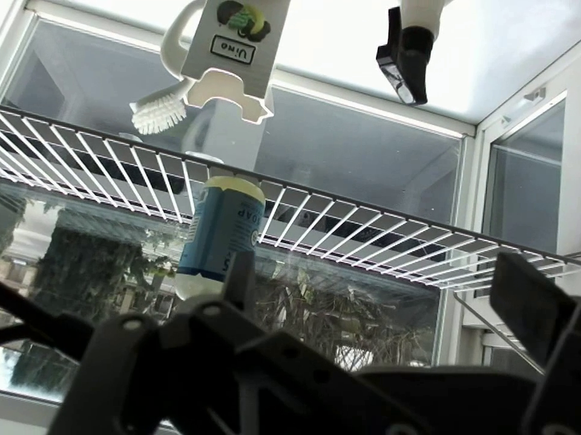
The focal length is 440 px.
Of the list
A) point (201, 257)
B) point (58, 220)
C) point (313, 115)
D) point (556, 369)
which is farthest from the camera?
point (313, 115)

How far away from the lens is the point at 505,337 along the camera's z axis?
2.041 feet

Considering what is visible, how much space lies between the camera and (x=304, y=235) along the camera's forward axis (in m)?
0.61

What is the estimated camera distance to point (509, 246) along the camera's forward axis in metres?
0.46

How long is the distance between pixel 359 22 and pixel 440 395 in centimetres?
66.1

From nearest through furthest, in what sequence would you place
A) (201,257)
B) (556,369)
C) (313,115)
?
(556,369), (201,257), (313,115)

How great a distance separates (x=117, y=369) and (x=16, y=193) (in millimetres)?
741

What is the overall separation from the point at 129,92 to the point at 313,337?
0.54 meters

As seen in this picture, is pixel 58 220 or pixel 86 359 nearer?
pixel 86 359

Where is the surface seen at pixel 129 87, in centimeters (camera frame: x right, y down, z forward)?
(-28.7, -23.2, 79.2)

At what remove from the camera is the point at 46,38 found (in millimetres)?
781

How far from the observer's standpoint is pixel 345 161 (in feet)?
2.73

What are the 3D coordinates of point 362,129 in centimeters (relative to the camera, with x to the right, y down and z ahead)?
(13.6, -16.7, 84.1)

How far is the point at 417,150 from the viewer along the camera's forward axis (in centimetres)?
85.0

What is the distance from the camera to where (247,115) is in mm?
629

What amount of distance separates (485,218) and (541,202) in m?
0.12

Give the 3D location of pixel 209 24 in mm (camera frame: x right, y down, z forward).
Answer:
(-108, -256, 588)

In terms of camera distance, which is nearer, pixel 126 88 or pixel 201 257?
pixel 201 257

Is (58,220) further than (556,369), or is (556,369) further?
(58,220)

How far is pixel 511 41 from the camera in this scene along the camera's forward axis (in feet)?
2.07

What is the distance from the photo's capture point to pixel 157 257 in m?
0.73

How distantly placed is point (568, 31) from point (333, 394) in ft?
2.24

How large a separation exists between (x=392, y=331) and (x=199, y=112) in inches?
20.30
